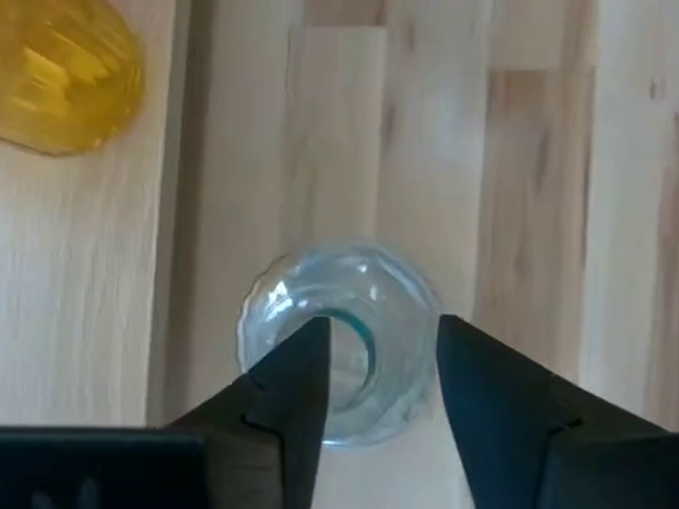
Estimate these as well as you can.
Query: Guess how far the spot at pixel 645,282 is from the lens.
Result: 181 millimetres
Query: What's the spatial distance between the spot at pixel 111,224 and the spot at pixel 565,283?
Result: 179 millimetres
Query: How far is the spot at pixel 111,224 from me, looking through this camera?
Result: 169 millimetres
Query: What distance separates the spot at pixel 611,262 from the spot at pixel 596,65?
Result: 81 millimetres
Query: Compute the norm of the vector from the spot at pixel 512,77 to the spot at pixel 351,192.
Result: 84 millimetres
